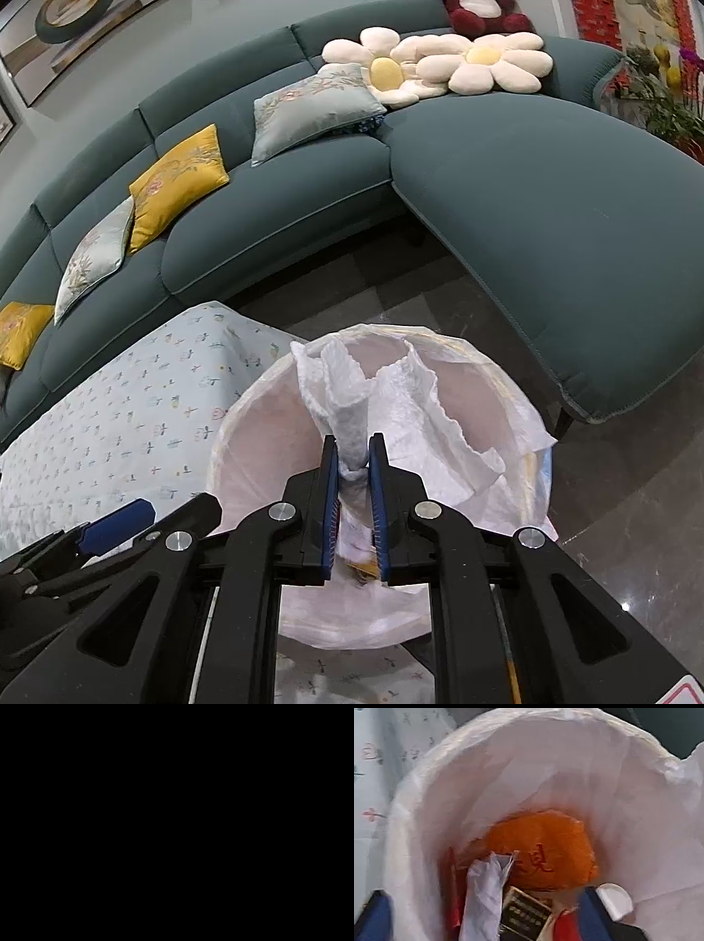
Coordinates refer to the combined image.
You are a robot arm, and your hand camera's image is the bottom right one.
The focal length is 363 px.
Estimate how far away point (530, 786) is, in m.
0.340
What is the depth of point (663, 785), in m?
0.278
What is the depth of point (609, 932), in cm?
9.1
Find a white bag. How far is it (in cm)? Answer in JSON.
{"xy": [421, 793], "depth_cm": 21.5}
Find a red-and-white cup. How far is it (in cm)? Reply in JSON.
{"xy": [567, 928], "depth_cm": 33.7}
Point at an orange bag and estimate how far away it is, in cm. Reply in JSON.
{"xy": [540, 845], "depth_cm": 38.6}
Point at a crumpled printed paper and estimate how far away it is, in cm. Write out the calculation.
Location: (481, 887)
Edge pixels: (464, 901), (502, 906)
Size in pixels = sqrt((502 - 464)**2 + (906 - 901)**2) = 38 px
Physical size ~ 3.7 cm
Depth = focal length * physical size / size in pixels = 363 * 3.7 / 38 = 35.3 cm
